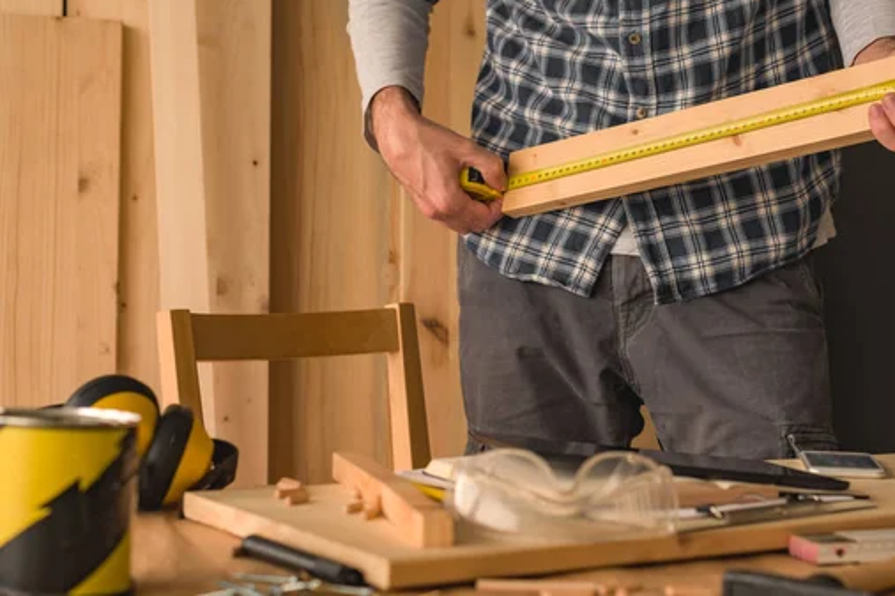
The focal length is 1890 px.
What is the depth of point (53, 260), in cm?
294.8
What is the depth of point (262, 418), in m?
3.054
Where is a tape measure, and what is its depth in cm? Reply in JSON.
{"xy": [697, 137], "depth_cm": 209.9}
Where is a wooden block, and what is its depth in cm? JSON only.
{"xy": [719, 149], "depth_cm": 208.4}
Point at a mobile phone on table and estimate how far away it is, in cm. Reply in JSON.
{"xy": [842, 464], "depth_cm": 187.6}
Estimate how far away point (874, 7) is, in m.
2.250
